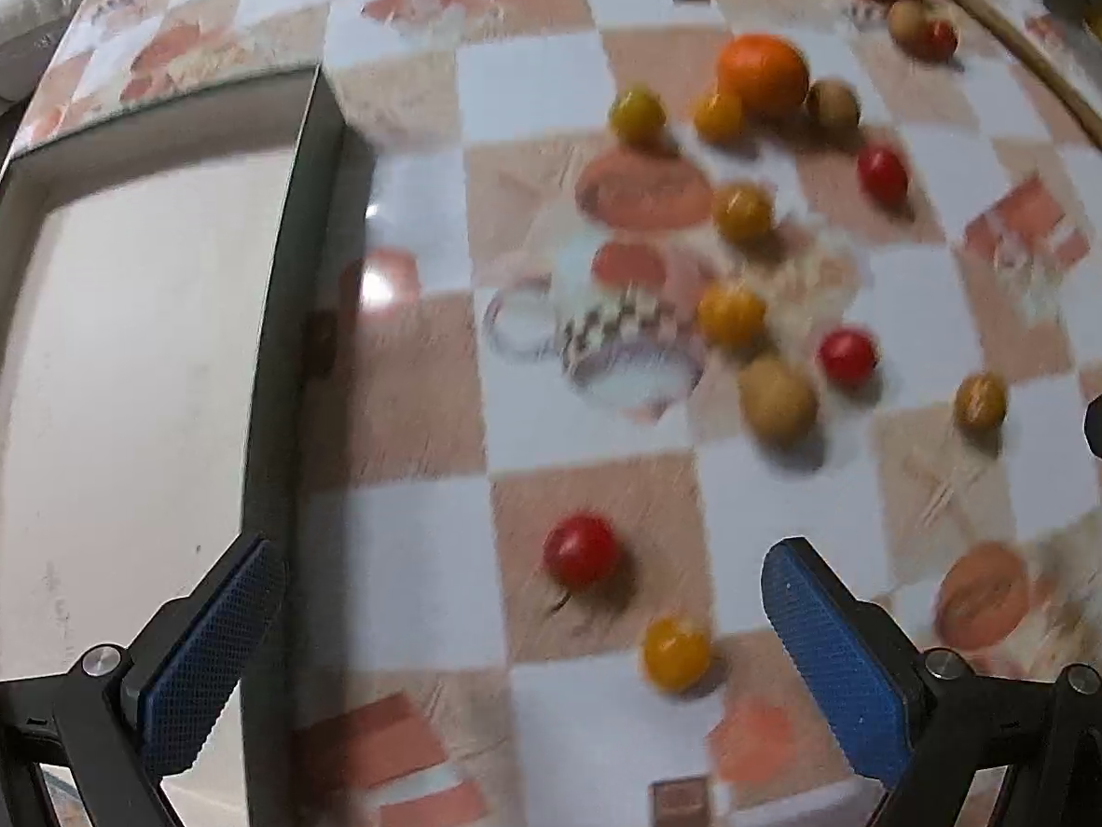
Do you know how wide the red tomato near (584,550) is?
That'd be about 22 millimeters.
